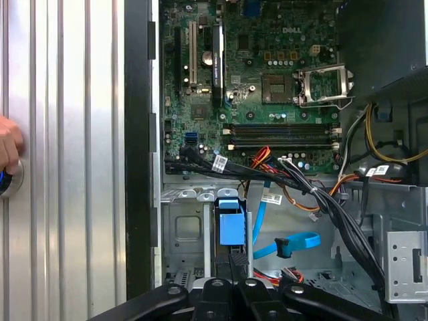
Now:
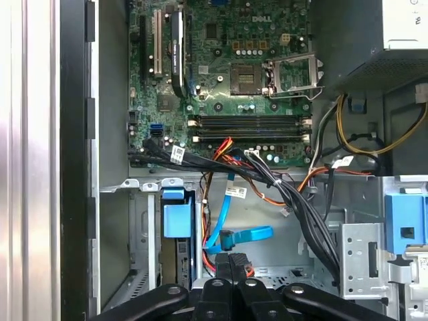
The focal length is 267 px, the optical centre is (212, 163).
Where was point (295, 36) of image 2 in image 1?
[324, 47]
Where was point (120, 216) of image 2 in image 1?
hidden
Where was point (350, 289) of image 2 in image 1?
[396, 294]
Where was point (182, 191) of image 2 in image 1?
[236, 201]
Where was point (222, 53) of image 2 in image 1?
[253, 63]
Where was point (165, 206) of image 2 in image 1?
[221, 215]
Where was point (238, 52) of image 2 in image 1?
[270, 63]
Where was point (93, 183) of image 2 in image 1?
[155, 194]
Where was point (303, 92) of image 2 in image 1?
[332, 102]
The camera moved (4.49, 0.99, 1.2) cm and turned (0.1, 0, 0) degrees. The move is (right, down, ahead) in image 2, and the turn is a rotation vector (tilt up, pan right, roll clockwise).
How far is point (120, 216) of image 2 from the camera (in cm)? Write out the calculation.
Same point in image 1: hidden, so can't triangulate
Estimated depth ≈ 32.6 cm
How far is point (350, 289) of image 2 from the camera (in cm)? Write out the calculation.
Same point in image 1: (396, 294)
Lens distortion: small
Corrected for the turn = (396, 294) rotated by (-0.1, 0, 0) degrees = (396, 295)
Parallax in x = 396 − 350 = 46 px
Pixels from centre = 396 − 212 = 184 px
Depth = (focal length × move right − pixels from centre × move ahead) ÷ parallax = (267 × 4.49 − 184 × 1.2) ÷ 46 = (1198.83 − 220.8) ÷ 46 = 978.03 ÷ 46 = 21.3 cm
